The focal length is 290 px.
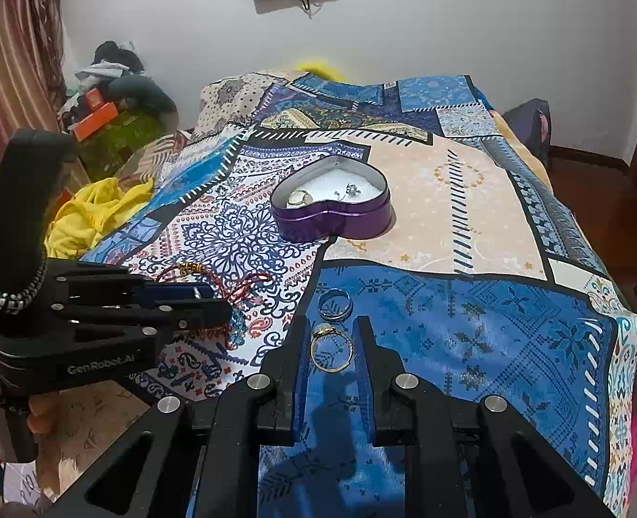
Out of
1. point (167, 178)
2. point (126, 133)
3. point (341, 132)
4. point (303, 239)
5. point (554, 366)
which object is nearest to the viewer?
point (554, 366)

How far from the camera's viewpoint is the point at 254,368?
16.0 centimetres

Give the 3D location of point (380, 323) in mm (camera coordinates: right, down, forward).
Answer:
(37, 38, 167)

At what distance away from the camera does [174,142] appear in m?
1.000

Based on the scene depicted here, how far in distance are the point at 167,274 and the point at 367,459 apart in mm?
195

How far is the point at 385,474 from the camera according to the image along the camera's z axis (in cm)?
10.4

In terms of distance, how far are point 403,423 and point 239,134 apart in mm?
402

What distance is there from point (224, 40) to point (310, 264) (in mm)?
1605

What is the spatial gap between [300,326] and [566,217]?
0.293 meters

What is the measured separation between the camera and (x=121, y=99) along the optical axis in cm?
120.1

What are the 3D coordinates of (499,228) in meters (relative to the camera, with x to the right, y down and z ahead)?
(0.145, -0.024, 0.202)

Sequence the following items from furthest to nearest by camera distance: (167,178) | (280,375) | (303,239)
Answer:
(167,178) > (303,239) > (280,375)

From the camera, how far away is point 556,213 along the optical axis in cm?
21.6

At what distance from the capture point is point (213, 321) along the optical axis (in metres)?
0.173

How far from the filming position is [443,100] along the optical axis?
0.585m

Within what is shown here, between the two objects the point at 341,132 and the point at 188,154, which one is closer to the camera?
the point at 341,132

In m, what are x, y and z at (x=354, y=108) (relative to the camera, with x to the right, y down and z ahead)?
(0.090, -0.379, 0.667)

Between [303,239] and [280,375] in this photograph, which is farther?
[303,239]

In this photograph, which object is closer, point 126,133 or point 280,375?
point 280,375

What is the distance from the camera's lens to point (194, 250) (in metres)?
0.252

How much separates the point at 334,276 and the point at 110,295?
0.154 m

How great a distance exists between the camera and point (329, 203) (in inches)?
8.89

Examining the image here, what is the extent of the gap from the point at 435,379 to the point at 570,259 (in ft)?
0.516
